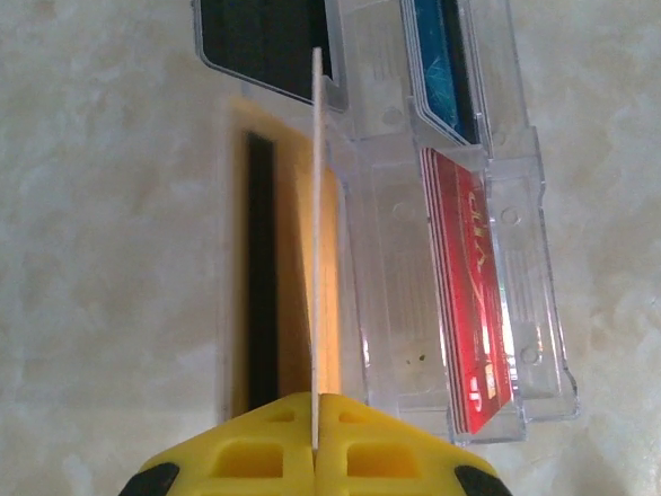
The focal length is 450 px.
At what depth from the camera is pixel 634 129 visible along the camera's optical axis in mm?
200

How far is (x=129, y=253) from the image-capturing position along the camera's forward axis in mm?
227

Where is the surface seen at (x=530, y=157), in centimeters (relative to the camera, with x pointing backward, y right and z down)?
(-20.5, 9.1, -4.1)

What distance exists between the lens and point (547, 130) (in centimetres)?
20.5

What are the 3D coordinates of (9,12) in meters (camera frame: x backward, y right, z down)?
(-0.258, -0.191, -0.140)

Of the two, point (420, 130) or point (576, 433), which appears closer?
point (420, 130)

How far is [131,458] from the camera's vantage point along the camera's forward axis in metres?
0.214

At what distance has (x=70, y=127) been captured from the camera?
0.793ft

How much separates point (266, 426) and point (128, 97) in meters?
0.223

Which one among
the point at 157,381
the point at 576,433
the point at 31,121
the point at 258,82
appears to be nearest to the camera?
the point at 258,82

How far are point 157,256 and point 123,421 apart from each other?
8.5 cm

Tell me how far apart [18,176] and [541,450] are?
0.300 m

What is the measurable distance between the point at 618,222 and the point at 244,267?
0.172 metres

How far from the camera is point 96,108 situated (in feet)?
0.790

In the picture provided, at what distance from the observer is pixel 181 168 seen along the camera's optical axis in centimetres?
22.9

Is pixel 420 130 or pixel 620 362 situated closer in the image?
pixel 420 130

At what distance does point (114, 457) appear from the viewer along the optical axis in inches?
8.47

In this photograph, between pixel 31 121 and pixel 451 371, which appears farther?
pixel 31 121

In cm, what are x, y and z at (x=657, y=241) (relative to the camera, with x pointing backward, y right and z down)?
(-19.3, 13.9, -0.3)

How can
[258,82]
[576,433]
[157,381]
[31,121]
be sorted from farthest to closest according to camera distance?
[31,121], [157,381], [576,433], [258,82]

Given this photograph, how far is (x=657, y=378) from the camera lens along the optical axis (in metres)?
0.187

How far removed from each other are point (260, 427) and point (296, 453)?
0.010 meters

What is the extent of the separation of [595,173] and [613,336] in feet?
0.235
